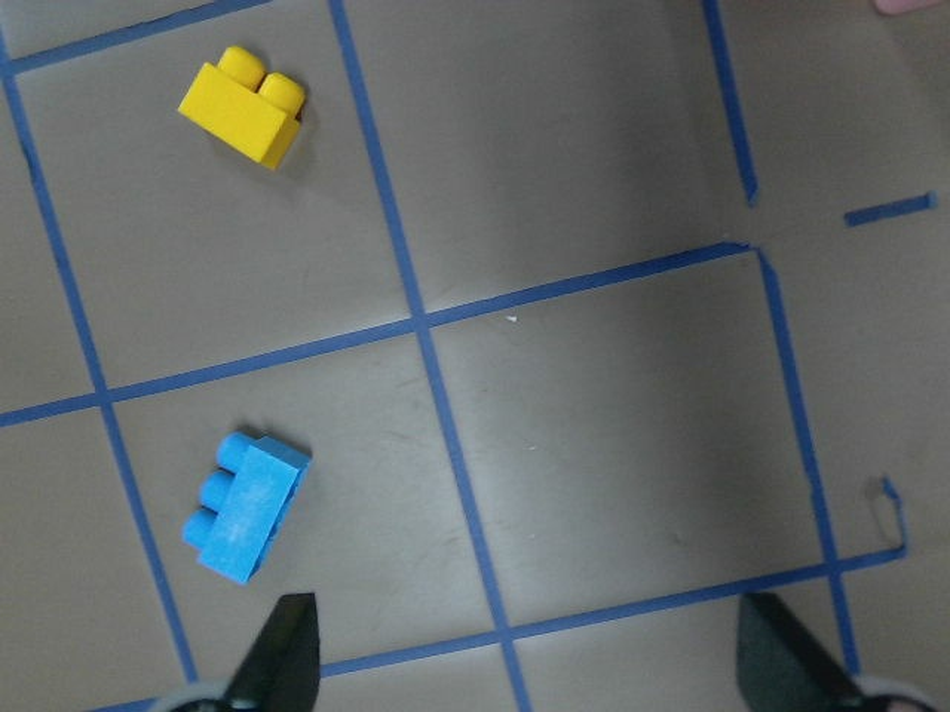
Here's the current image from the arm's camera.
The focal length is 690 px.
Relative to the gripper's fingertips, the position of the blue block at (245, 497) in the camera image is higher.
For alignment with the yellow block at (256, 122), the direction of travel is left.
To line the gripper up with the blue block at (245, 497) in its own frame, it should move 0.174 m left and 0.072 m down.
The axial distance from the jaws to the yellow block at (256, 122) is 0.304 m.
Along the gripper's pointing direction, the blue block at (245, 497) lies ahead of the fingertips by 0.303 m.
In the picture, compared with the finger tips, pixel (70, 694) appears lower.
